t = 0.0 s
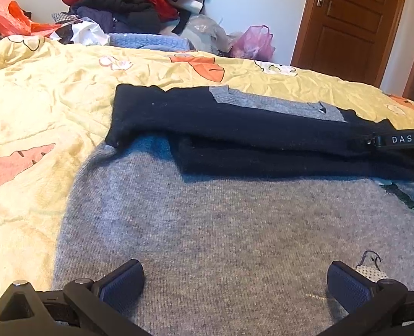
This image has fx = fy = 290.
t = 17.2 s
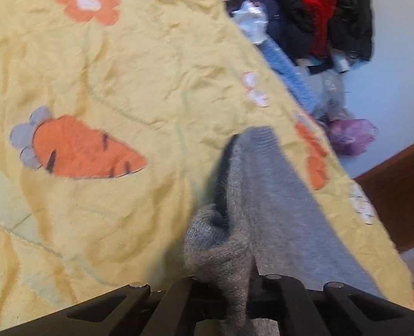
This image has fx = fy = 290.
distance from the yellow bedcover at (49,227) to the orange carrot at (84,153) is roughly 5.7 cm
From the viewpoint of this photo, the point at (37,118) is 15.9 cm away.
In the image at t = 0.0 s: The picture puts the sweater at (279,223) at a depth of 17.9 cm.
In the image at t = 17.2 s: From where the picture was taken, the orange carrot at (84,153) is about 17.3 cm away.
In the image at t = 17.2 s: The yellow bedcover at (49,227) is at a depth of 13.3 cm.
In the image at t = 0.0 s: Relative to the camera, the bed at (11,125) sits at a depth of 25.6 cm.
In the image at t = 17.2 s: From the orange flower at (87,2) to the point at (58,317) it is 31.7 cm.
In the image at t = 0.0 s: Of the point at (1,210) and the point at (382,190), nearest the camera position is the point at (1,210).
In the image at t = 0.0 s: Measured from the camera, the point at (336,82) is 57.7 cm away.
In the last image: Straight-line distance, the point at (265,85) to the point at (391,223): 227.8 cm.
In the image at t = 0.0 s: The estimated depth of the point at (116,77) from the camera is 38.4 cm.
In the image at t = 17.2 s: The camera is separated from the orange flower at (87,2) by 26.3 cm.
